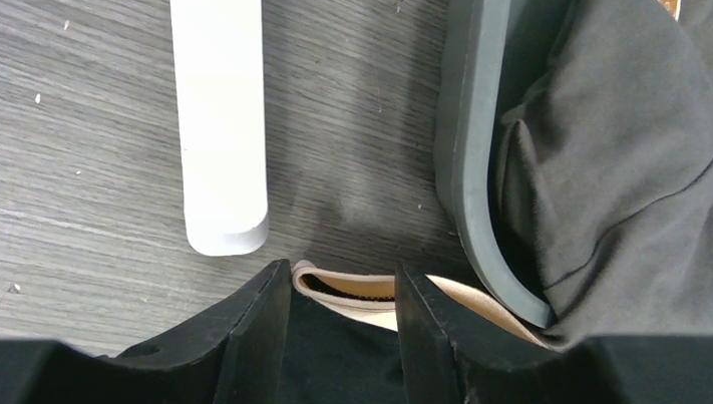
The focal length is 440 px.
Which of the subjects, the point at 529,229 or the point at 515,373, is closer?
the point at 515,373

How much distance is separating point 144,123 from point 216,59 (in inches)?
1.58

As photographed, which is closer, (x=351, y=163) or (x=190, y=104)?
(x=190, y=104)

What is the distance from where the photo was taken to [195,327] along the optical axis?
86 mm

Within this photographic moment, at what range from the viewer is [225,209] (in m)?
0.152

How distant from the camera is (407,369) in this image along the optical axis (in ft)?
0.401

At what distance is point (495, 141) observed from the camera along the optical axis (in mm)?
161

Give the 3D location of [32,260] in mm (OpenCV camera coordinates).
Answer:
(-122, 22, 159)

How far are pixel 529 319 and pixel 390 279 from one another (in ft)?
0.167

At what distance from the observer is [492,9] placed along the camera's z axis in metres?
0.124

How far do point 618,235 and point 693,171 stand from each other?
0.109ft

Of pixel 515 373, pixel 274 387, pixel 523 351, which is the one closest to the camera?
pixel 515 373

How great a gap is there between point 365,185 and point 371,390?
9.6 centimetres

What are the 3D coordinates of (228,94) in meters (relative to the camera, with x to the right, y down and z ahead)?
(-0.044, -0.037, 0.149)

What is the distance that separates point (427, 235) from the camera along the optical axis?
0.661 ft

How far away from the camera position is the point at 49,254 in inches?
6.31

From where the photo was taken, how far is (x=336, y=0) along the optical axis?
0.566 feet

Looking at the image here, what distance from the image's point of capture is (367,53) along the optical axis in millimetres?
179

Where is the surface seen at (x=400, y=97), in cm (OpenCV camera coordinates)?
(1.9, -4.4, 18.6)

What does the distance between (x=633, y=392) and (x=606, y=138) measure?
12.6 cm

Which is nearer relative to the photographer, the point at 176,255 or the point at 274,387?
the point at 274,387

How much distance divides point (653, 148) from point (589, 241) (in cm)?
3.6

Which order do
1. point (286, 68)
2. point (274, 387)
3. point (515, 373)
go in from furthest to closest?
point (286, 68), point (274, 387), point (515, 373)
